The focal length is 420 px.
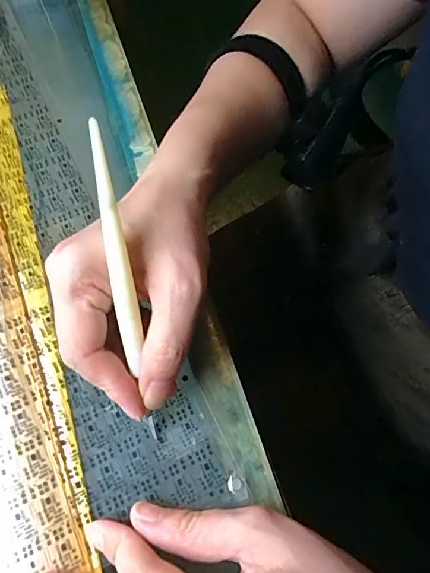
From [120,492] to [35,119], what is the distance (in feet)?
0.806

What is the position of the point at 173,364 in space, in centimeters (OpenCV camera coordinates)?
(-1.9, 3.6, 19.3)

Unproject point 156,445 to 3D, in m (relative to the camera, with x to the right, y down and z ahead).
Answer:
(-0.030, 0.081, 0.215)

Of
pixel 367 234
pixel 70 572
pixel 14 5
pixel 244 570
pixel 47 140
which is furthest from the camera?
pixel 14 5

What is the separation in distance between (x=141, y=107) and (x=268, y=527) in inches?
10.72

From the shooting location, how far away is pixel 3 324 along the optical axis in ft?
0.775

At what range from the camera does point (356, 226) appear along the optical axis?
38.3 centimetres

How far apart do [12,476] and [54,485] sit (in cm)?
2.2

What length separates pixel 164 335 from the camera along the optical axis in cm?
18.9

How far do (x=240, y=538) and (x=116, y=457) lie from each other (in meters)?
0.074

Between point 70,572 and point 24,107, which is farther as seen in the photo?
point 24,107

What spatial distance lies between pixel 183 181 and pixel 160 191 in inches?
0.51

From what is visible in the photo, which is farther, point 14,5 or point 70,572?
point 14,5

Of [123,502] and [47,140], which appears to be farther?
[47,140]

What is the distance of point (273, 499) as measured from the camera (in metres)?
0.207

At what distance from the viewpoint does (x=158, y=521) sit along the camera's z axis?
0.619 feet

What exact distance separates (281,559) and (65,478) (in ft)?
0.358

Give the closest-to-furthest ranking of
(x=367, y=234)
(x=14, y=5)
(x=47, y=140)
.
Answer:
(x=47, y=140) → (x=367, y=234) → (x=14, y=5)

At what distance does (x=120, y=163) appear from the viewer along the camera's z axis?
0.931 feet

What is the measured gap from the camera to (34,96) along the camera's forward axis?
0.982 feet

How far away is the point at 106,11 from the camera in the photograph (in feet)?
1.116

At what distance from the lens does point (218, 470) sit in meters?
0.210

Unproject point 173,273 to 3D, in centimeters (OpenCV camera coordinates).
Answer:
(-1.8, -0.6, 18.9)
